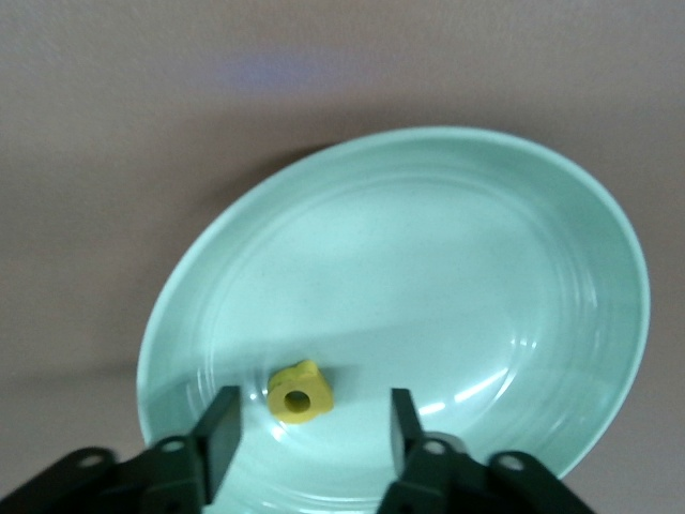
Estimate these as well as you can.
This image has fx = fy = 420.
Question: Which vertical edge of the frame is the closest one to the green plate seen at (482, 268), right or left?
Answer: right

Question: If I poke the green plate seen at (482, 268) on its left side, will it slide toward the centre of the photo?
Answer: no

